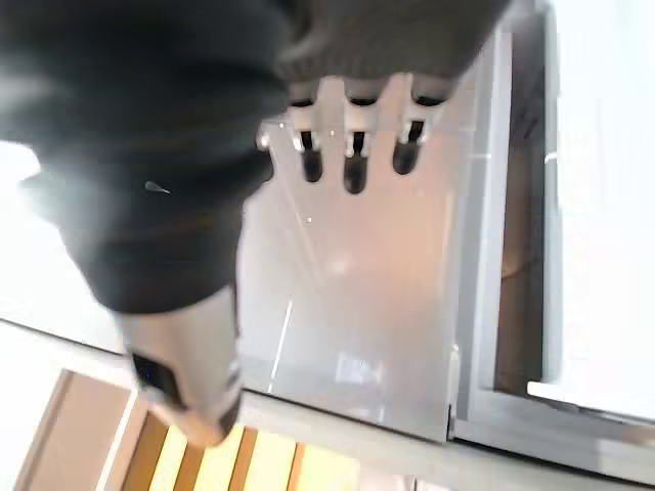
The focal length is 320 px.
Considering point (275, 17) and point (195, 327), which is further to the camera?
point (195, 327)

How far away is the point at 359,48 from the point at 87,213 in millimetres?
66

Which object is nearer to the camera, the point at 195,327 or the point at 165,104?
the point at 165,104

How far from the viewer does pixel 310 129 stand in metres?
0.16

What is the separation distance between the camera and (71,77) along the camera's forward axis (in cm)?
4.4

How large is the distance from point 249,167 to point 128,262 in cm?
3.1

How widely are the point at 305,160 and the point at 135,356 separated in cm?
14.4

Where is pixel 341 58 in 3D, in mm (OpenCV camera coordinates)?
(7, -47, 75)

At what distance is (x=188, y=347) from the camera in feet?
0.25

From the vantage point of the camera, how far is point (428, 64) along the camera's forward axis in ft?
0.26

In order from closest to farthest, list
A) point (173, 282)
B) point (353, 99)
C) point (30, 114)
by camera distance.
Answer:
point (30, 114), point (173, 282), point (353, 99)

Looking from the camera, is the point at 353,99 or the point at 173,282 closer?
the point at 173,282

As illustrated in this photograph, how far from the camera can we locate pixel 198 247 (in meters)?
0.07

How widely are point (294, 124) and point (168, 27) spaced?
11.0 centimetres

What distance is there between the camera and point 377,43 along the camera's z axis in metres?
0.07

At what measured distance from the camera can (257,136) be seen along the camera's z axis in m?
0.06

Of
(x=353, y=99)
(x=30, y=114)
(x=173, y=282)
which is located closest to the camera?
(x=30, y=114)

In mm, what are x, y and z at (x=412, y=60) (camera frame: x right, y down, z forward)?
(24, -48, 78)

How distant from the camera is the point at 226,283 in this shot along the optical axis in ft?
0.25

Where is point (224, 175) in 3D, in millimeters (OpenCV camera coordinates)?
(-16, -16, 61)

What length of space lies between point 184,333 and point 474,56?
0.10 m

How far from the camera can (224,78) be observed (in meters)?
0.05
